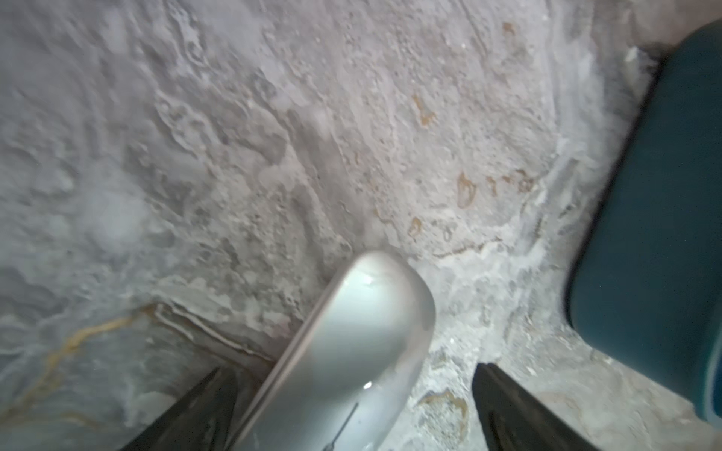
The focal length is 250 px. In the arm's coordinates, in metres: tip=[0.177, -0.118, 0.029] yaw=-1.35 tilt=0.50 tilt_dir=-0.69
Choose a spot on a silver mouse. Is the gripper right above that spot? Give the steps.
Silver mouse: pixel (351, 343)
Where the gripper would land: (355, 369)
Error right in the picture ≈ -0.001 m
Error up in the picture ≈ 0.009 m
Picture right, in the arm's axes = (cos(yaw), sin(yaw)) = (cos(-1.35), sin(-1.35)) = (0.219, -0.976)
Picture up, in the arm's axes = (-sin(yaw), cos(yaw)) = (0.976, 0.219)
Move = error right × picture right + error up × picture up = -0.001 × (0.219, -0.976) + 0.009 × (0.976, 0.219) = (0.009, 0.003) m
Target = tip + move = (0.177, -0.118) + (0.009, 0.003) = (0.186, -0.115) m
Length of the move = √(0.009² + 0.003²) = 0.009 m
Lined up (within 0.02 m)? 0.009 < 0.02, so yes
